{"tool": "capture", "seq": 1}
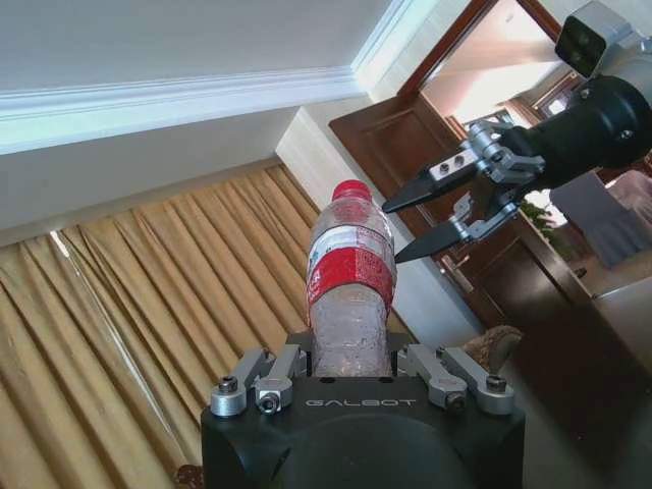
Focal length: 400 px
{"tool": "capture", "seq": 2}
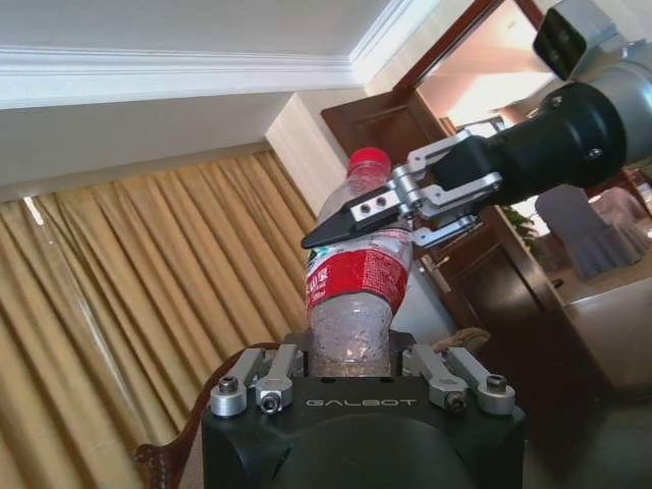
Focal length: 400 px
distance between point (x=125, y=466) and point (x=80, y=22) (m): 1.91
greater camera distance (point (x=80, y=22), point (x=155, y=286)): point (x=155, y=286)
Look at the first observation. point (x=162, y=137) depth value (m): 1.95
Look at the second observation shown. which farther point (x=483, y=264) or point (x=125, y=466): point (x=483, y=264)
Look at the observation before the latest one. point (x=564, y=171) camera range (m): 0.29
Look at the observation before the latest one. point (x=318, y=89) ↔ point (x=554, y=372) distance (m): 2.43
